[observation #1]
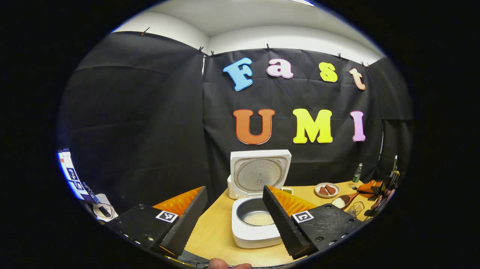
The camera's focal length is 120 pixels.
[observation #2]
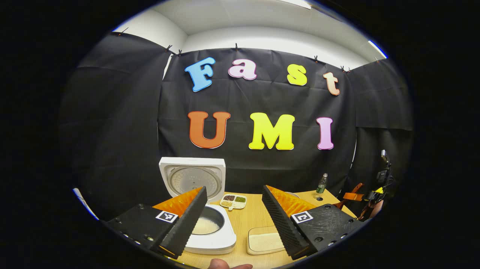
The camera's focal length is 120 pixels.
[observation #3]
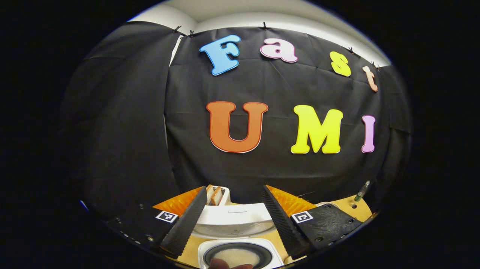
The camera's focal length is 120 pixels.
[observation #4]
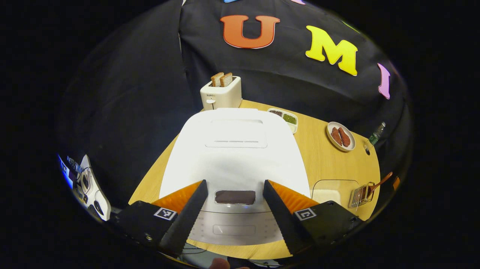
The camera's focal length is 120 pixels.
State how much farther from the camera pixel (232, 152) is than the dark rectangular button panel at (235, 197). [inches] Seen from the camera, pixel (232, 152) lies further off than the dark rectangular button panel at (235, 197) by about 1.8 in.
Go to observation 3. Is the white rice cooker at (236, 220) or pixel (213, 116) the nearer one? Between pixel (213, 116) and the white rice cooker at (236, 220), the nearer to the camera turns out to be the white rice cooker at (236, 220).
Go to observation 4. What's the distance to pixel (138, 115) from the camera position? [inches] The camera is separated from pixel (138, 115) by 18.4 in.
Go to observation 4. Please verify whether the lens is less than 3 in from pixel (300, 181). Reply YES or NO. NO
